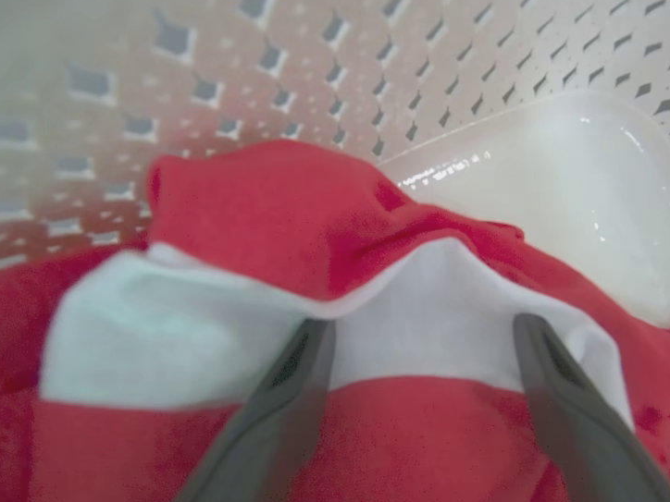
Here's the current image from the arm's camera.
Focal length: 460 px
[INFO] point (616, 25) camera distance (mm): 125
[INFO] point (635, 170) depth from viewpoint (mm): 157
[INFO] point (617, 287) camera depth (mm): 165
[INFO] straight-line distance point (473, 175) to point (616, 87) (mm): 61
[INFO] point (616, 87) rearward offset from point (74, 39) (mm): 77
[INFO] line length point (617, 287) to point (74, 39) (mm): 181
